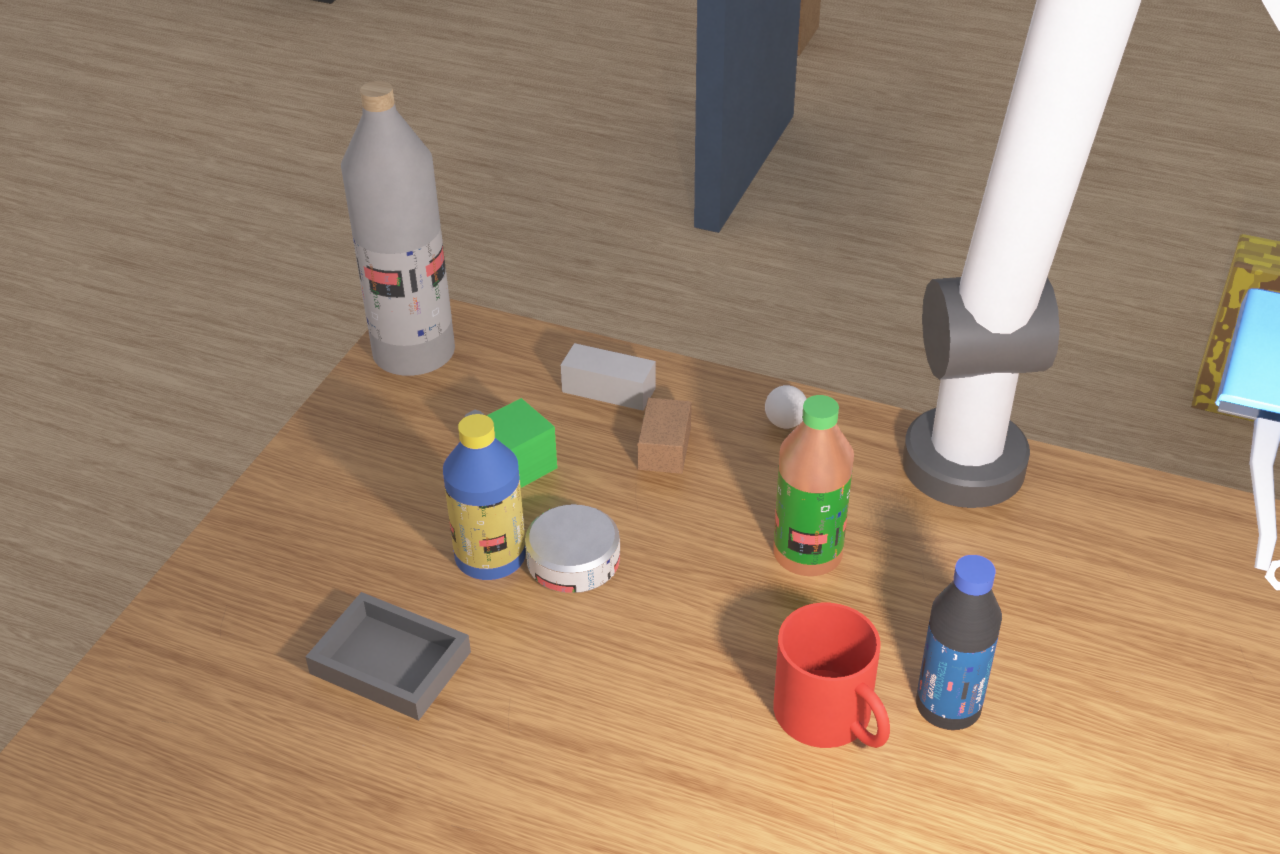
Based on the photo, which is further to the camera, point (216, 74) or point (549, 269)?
point (216, 74)

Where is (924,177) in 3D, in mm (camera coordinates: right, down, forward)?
(587, -514, 3107)

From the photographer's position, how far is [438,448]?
1495mm

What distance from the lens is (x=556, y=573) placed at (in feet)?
4.36

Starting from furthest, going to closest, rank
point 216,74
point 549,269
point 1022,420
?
point 216,74, point 549,269, point 1022,420

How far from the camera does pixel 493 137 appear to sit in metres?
3.25

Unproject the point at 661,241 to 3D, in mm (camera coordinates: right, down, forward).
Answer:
(42, -363, 2947)

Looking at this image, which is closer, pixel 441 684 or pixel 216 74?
pixel 441 684

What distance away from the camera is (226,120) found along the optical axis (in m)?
3.31

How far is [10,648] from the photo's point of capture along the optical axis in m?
2.19

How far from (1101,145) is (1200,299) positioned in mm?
546

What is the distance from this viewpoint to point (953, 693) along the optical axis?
1.20 meters

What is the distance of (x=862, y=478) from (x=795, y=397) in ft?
0.34

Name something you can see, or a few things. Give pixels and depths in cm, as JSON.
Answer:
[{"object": "bottle", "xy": [960, 647], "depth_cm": 116.4}]

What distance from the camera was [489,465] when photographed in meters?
1.29

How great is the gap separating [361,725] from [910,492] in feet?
1.83

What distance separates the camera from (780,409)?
1.48 m

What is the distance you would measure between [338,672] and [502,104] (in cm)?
228.8
